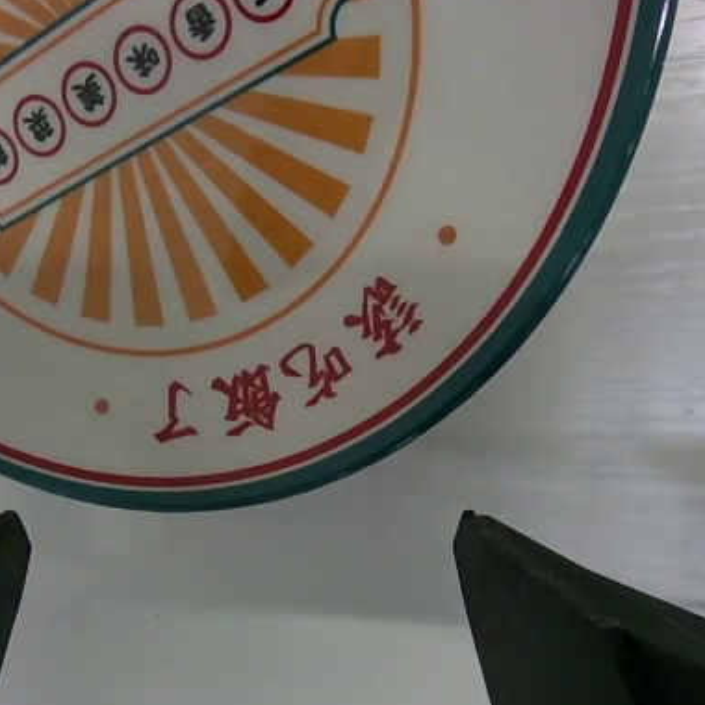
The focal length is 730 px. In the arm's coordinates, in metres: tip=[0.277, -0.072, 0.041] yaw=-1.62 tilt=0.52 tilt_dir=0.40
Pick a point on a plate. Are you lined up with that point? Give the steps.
Plate: pixel (162, 249)
Spot straight below the gripper: (258, 489)
Offset right in the image: about -0.025 m
Offset up in the image: about 0.050 m
Image right, in the arm's axes = (cos(yaw), sin(yaw)) = (cos(-1.62), sin(-1.62)) = (-0.049, -0.999)
Image up, in the arm's axes = (-sin(yaw), cos(yaw)) = (0.999, -0.049)
Move = offset right * image right + offset up * image up = -0.025 * (-0.049, -0.999) + 0.050 * (0.999, -0.049) = (0.051, 0.023) m
Target = tip + move = (0.277, -0.072) + (0.051, 0.023) = (0.328, -0.049) m
Distance to move = sqrt(0.051^2 + 0.023^2) = 0.056 m
Lined up (within 0.02 m)? 0.056 >= 0.02, so no
